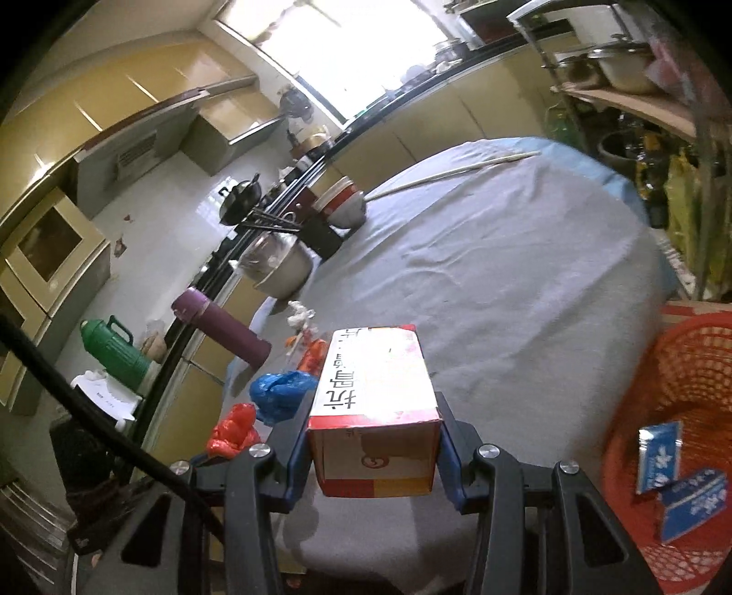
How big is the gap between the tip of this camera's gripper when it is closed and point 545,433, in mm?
124

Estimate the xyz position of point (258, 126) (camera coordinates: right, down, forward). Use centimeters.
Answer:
(-77.3, -135.4, 148.0)

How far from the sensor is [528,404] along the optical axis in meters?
0.173

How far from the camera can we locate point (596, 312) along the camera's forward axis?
0.164m

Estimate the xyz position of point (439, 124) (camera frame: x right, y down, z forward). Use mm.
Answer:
(365, -1057, 1199)

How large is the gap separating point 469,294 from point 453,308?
24 millimetres

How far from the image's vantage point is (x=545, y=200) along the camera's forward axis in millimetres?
274

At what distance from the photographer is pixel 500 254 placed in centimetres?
28.3

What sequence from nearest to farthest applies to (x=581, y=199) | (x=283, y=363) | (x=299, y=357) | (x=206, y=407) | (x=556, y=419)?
(x=556, y=419) → (x=581, y=199) → (x=299, y=357) → (x=283, y=363) → (x=206, y=407)

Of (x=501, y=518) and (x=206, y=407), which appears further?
(x=206, y=407)

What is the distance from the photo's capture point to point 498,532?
0.154 feet

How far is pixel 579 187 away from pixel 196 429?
949 millimetres

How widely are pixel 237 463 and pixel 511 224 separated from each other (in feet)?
1.143

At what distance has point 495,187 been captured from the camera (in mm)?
366

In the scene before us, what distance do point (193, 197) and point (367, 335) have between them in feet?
5.828

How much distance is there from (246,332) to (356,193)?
15.72 inches

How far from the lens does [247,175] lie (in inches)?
67.63

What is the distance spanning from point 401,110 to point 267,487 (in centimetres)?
164.6

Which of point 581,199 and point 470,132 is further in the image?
point 470,132

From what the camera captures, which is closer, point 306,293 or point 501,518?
point 501,518

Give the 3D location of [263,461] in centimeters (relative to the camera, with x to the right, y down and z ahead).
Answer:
(-3.3, 4.2, 7.4)

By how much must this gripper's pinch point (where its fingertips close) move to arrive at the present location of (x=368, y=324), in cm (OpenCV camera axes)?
(-0.4, -3.4, 24.6)

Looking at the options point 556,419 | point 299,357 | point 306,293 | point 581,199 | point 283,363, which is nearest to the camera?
point 556,419

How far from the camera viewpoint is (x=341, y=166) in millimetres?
1532

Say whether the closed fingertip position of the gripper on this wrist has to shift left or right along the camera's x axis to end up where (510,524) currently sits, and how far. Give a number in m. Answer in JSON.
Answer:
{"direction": "right", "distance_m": 0.033}

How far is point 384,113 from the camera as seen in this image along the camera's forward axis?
1.236 m

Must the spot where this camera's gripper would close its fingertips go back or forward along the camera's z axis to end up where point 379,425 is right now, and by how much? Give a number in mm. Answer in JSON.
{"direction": "back", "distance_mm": 38}
